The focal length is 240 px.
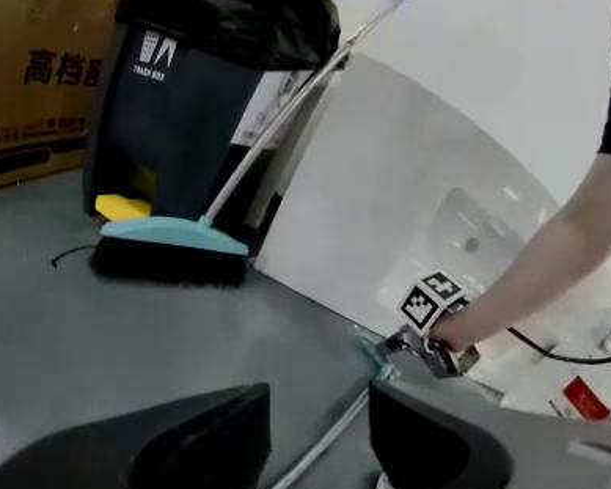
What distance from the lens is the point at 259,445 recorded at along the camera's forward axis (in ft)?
0.241

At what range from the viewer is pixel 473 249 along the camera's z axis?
0.424 m

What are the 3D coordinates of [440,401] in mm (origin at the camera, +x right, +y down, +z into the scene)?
(44, 51, 60)

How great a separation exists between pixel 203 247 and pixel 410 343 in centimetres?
38.8

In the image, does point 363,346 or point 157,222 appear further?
point 363,346

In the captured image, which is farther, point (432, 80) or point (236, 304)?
point (432, 80)

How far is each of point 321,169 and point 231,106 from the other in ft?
0.647

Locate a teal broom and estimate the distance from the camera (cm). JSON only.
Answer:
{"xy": [168, 249], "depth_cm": 37.8}

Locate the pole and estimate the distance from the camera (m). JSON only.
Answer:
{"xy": [314, 450], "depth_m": 0.250}

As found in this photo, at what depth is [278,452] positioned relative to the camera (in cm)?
24.2

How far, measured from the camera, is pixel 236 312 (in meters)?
0.421

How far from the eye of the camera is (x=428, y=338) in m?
0.320

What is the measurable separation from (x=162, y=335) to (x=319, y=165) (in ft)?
1.298

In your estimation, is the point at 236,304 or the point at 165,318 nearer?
the point at 165,318

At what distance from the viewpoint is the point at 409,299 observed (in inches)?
13.60

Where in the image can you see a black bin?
[192,60]

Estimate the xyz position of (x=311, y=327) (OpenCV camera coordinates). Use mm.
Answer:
(12, 175, 477)

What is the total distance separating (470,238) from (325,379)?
0.396 m

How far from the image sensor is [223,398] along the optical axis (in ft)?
0.219

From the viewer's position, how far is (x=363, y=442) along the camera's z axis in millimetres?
285

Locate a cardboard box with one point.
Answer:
[21, 77]
